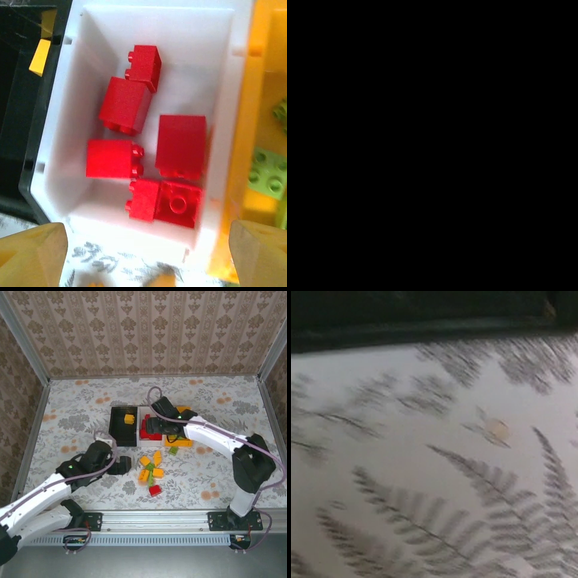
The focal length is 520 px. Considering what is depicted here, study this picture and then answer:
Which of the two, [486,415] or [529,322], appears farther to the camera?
[486,415]

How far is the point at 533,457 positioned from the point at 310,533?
0.292 ft

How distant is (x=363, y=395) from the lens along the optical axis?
0.690ft

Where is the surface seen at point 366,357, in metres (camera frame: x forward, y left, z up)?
(0.215, 0.025, 0.029)

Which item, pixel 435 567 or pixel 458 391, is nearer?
pixel 435 567

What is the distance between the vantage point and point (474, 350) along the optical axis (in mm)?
221

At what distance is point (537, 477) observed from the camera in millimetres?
208

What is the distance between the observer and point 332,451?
203 mm

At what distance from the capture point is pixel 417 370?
0.215 metres

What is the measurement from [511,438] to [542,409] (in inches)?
0.75

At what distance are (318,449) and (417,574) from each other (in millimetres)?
58

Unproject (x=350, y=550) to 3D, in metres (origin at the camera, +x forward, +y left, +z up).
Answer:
(0.193, 0.030, -0.042)

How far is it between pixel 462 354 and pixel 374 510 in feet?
0.239

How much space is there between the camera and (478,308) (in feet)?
0.604

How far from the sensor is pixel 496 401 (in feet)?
0.706

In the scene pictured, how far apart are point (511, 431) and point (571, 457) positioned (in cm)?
2.7

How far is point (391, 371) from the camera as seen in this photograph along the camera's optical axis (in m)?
0.214

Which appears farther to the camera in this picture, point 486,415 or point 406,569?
point 486,415

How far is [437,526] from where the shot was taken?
7.79 inches

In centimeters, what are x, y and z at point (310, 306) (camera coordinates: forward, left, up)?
(17.5, 3.7, 3.8)

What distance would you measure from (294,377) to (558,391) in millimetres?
104
